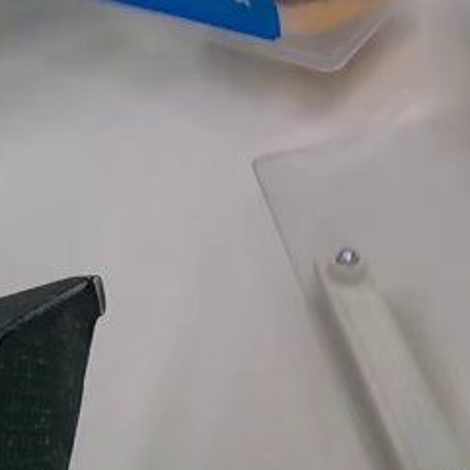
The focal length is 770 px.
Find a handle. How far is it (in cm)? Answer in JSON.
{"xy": [431, 459], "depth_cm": 24.0}
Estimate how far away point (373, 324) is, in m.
0.282
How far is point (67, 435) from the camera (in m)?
0.089
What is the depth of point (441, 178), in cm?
37.1
